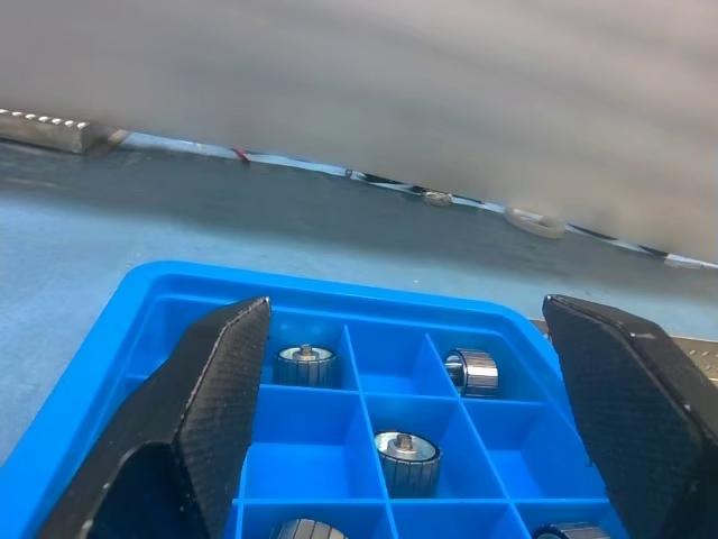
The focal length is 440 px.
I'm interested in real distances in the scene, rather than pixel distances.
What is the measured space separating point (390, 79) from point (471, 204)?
0.750 ft

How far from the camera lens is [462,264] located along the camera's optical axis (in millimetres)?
463

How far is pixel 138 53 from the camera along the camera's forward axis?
0.475m

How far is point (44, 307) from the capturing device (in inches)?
9.39

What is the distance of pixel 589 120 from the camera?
605 mm

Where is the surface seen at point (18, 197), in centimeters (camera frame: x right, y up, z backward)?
(-28.6, 6.3, -35.3)

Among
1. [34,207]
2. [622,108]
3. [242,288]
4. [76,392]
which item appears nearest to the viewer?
[76,392]

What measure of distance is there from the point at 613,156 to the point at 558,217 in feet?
0.371

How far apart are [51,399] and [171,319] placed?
0.084m

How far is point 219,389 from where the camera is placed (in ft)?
0.235

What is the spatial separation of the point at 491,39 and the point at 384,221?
0.268 metres

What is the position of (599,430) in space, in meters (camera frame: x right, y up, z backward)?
(0.044, -0.030, -0.081)

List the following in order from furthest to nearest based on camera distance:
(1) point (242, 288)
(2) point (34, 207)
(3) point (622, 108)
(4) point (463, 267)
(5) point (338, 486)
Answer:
1. (3) point (622, 108)
2. (4) point (463, 267)
3. (2) point (34, 207)
4. (1) point (242, 288)
5. (5) point (338, 486)

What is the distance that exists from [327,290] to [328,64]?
15.43 inches

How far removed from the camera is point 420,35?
0.527m

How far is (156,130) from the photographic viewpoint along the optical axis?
0.526 m

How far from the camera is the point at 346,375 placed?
221 millimetres

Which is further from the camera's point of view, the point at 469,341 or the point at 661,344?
the point at 469,341

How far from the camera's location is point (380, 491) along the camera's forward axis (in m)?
0.159

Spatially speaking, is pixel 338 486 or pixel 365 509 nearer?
pixel 365 509

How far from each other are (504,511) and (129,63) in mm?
549

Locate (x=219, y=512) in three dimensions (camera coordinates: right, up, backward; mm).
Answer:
(-24, -39, -70)
